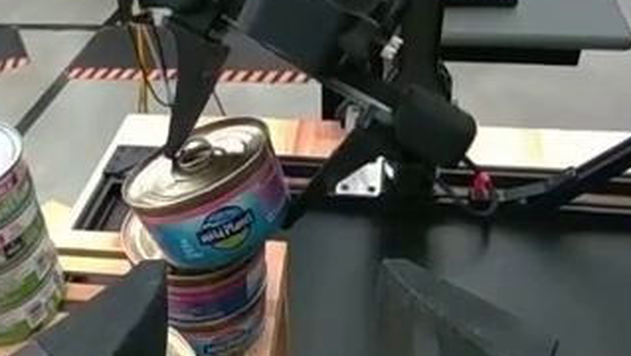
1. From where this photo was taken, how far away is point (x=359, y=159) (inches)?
13.2 inches
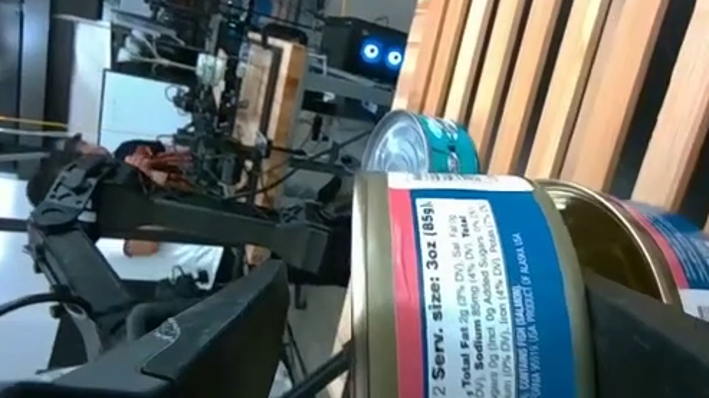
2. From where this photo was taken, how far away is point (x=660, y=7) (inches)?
6.3 inches
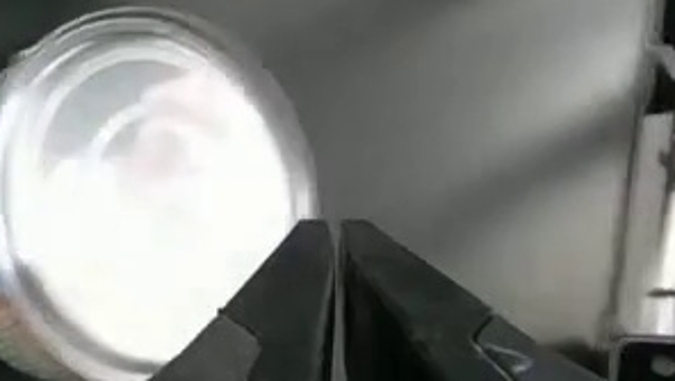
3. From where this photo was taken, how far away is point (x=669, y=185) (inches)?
106.9 inches
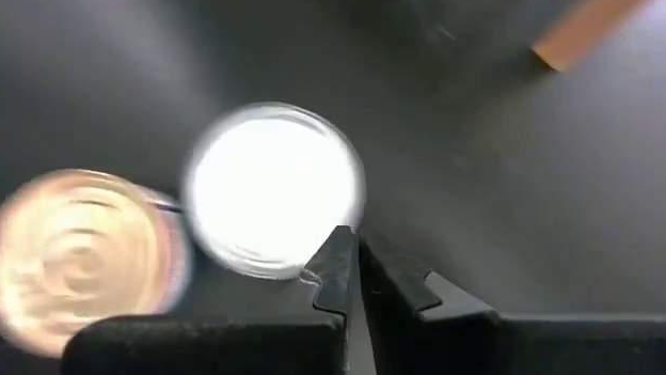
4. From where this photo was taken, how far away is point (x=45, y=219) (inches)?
6.8 inches
